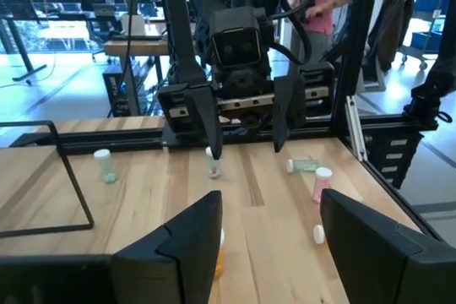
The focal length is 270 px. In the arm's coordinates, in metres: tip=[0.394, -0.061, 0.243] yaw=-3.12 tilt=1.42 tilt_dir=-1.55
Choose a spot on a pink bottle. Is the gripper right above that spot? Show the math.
Pink bottle: at (323, 173)
Spot straight below the gripper: below the image
Offset right in the image ≈ 0.119 m
Offset up in the image ≈ 0.294 m
Image right, in the arm's axes = (cos(yaw), sin(yaw)) = (cos(-3.12), sin(-3.12)) = (-1.000, -0.022)
Image up, in the arm's axes = (-sin(yaw), cos(yaw)) = (0.022, -1.000)
Move = offset right × image right + offset up × image up = 0.119 × (-1.000, -0.022) + 0.294 × (0.022, -1.000) = (-0.113, -0.297) m
Goal = tip + move = (0.394, -0.061) + (-0.113, -0.297) = (0.281, -0.358) m
Length of the move = √((-0.113)² + (-0.297)²) = 0.318 m
Lined up (within 0.02 m)? 0.318 ≥ 0.02, so no
